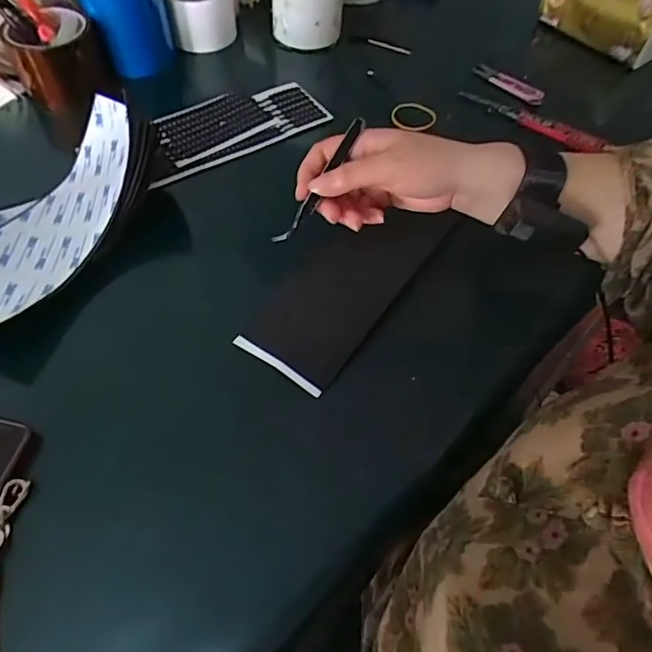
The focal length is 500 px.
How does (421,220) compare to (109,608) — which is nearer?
(109,608)

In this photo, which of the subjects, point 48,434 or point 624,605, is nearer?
point 624,605

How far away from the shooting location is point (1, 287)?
39.9 centimetres

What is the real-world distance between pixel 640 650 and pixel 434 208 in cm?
31.3

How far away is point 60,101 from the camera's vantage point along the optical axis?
564 mm

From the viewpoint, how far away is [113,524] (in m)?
0.371

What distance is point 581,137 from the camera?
0.538 metres

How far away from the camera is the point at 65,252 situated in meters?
0.425

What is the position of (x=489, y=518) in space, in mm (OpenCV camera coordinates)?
(97, 114, 299)

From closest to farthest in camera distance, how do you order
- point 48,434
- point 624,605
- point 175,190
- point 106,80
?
point 624,605 → point 48,434 → point 175,190 → point 106,80

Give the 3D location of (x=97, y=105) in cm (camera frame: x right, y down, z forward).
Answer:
(-21.1, -20.4, 46.7)

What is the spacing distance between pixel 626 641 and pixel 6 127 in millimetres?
700

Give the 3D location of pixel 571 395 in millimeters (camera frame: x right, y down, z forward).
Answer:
(157, 45, 322)

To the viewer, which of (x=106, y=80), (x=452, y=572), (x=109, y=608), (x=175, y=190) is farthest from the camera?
(x=106, y=80)

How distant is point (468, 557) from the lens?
277mm

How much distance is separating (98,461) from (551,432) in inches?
12.73

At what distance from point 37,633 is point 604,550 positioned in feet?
1.074

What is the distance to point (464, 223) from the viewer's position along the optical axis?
446 millimetres

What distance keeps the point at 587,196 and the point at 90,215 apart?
1.370 ft

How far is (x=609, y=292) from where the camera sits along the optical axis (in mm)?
423

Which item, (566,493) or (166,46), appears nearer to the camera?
(566,493)

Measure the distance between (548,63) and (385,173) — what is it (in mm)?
460

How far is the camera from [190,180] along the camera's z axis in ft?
1.707
